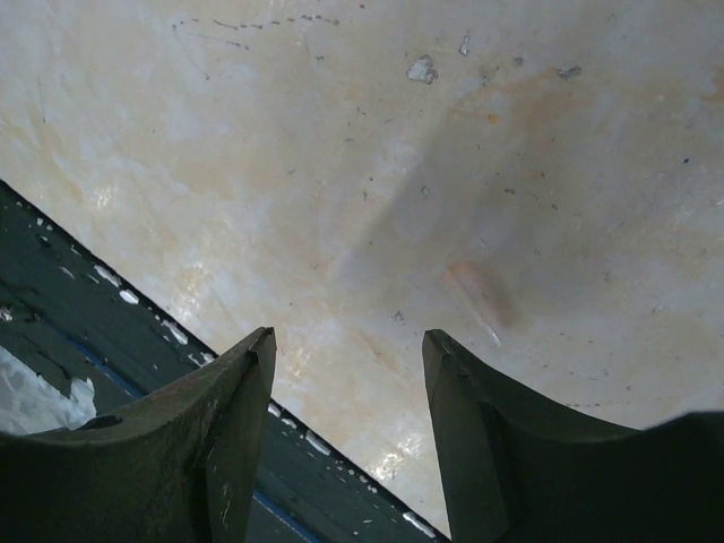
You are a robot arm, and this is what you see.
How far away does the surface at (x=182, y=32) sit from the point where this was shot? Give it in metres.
0.165 m.

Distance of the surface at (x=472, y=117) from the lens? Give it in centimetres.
14.0 cm.

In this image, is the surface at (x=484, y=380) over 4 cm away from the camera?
Yes.

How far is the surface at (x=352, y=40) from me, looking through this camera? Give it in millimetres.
144 mm.

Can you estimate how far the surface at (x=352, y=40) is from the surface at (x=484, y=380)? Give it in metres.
0.115 m.

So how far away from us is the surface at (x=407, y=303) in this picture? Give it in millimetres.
175 mm.

